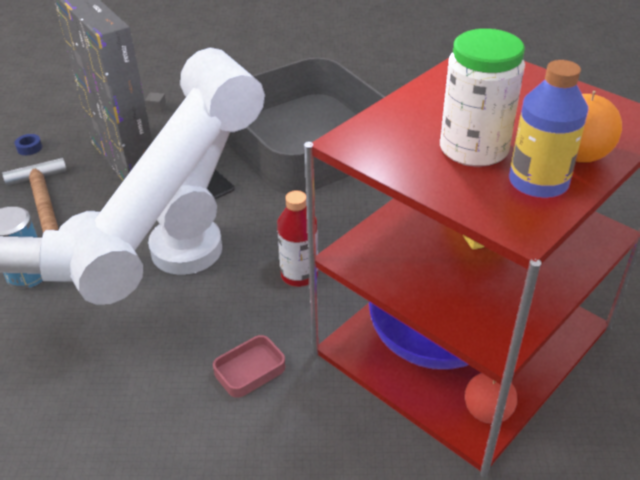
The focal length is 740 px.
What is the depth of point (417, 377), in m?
1.029
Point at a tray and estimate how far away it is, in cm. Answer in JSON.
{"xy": [249, 366], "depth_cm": 106.1}
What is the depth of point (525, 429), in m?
0.979
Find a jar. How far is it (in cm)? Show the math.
Position in the image: (482, 96)
Edge pixels: (475, 165), (490, 29)
Apparent size = sqrt((490 - 475)^2 + (165 - 29)^2) = 137 px
Actual size: about 14.0 cm
Depth = focal length * actual size / apparent size = 740 * 14.0 / 137 = 75.6 cm
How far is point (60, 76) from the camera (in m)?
1.699
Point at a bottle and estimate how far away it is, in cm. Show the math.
Position in the image: (549, 132)
Edge pixels: (533, 195), (567, 61)
Apparent size = sqrt((567 - 533)^2 + (195 - 61)^2) = 138 px
Actual size: about 13.8 cm
Depth = focal length * actual size / apparent size = 740 * 13.8 / 138 = 74.0 cm
